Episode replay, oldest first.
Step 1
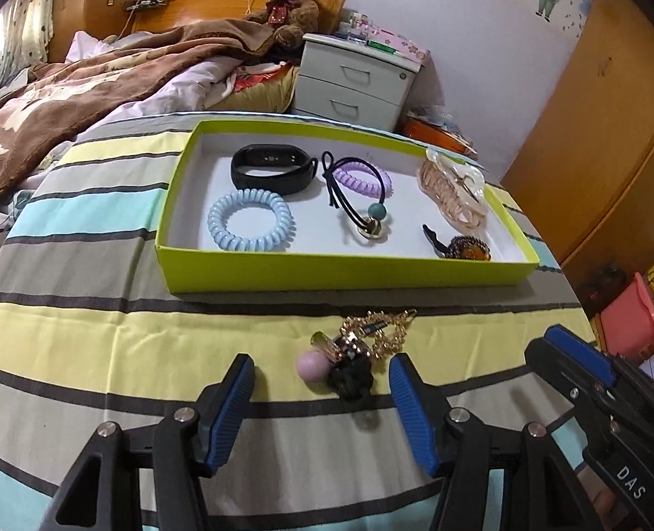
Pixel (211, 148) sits 0.210 metres from the camera.
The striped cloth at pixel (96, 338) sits 0.101 metres from the camera.
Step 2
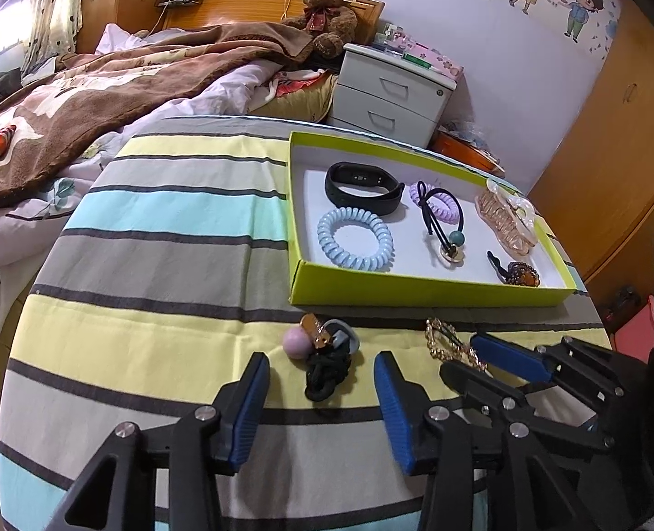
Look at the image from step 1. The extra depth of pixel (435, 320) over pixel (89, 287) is 0.047 metres.
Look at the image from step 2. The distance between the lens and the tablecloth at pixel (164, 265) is 0.143 metres.
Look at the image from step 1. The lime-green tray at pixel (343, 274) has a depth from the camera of 0.142 metres.
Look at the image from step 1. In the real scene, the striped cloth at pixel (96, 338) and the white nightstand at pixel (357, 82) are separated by 0.974 metres, point to point.
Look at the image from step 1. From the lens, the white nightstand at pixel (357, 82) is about 0.794 metres away.
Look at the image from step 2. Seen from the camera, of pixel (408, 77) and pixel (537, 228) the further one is pixel (408, 77).
